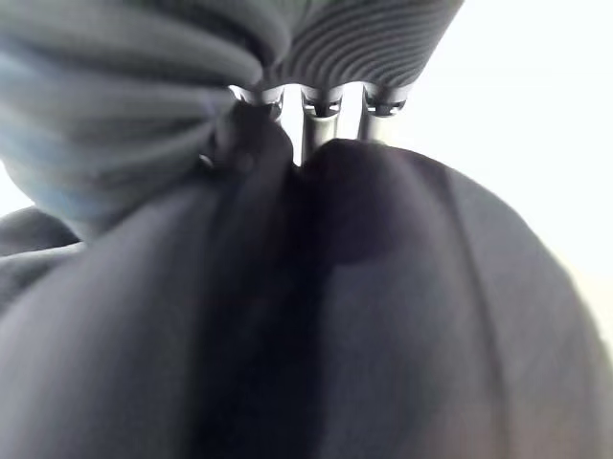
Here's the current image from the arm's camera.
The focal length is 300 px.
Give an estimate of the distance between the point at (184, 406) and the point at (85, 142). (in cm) 5.9 centimetres
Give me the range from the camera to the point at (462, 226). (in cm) 6.9 centimetres
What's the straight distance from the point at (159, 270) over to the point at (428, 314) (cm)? 6.2 centimetres
